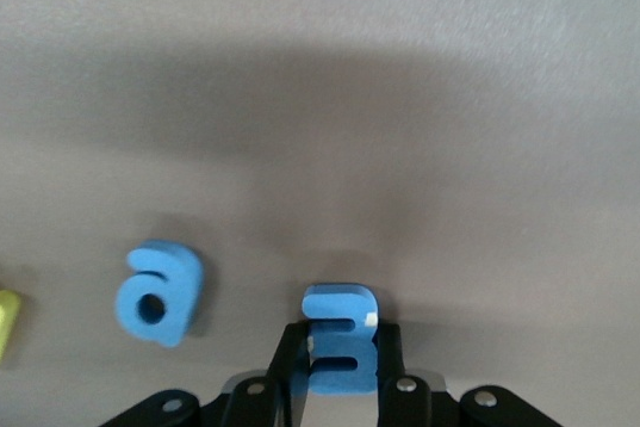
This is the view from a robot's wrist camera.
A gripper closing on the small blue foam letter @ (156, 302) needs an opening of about 0.023 m.
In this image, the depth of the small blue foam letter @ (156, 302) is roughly 0.155 m.
